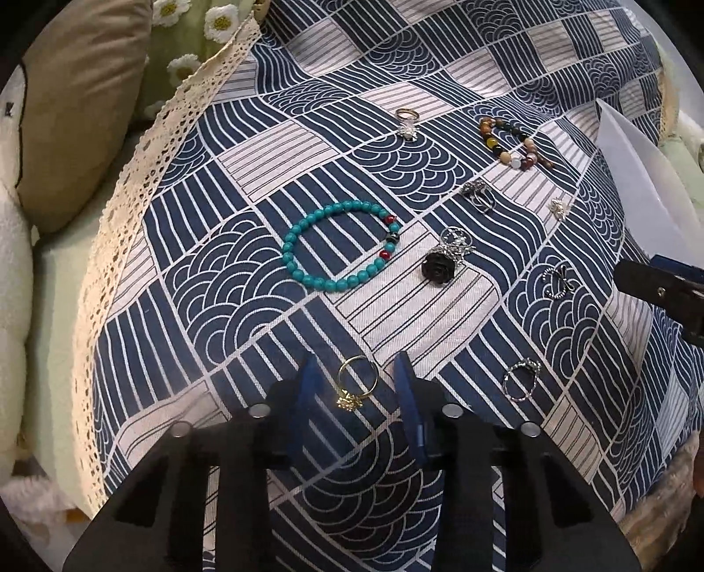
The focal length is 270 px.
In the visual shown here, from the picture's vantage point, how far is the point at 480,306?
5.38 inches

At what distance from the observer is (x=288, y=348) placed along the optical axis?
0.128 metres

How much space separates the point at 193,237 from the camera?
150 mm

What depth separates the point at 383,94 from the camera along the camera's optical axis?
0.222m

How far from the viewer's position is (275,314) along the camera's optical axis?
0.134m

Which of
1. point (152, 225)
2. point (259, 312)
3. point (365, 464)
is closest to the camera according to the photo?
point (365, 464)

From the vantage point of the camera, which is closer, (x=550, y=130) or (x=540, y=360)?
(x=540, y=360)

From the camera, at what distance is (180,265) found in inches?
5.64

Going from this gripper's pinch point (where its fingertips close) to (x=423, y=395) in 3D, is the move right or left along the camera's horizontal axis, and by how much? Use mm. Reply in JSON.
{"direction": "right", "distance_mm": 25}

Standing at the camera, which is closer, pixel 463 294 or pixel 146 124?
pixel 463 294

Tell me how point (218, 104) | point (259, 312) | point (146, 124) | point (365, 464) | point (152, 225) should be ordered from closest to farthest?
point (365, 464) → point (259, 312) → point (152, 225) → point (218, 104) → point (146, 124)

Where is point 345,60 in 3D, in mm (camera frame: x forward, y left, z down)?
(245, 6, -288)

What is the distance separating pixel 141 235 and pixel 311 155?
139 mm

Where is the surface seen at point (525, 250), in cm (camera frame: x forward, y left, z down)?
(15.2, -11.6, -2.8)

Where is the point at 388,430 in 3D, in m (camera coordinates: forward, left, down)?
(0.114, -0.017, 0.064)

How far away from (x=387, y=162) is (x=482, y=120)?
0.423 feet

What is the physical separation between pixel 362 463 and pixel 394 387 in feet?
0.133

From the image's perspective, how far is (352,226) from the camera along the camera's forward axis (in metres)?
0.155

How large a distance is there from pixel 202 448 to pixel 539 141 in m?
0.355

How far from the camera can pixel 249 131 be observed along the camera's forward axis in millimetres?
194

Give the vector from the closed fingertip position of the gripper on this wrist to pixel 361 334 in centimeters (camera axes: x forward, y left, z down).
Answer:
(0.0, -0.5, -1.4)

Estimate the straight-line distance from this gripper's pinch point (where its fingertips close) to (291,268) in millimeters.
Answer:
57

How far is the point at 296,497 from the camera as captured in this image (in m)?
0.101

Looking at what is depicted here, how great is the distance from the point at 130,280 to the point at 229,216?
84 millimetres

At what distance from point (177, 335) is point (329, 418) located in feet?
0.307

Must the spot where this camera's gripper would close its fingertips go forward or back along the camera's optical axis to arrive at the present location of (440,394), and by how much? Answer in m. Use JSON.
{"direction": "back", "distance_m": 0.043}
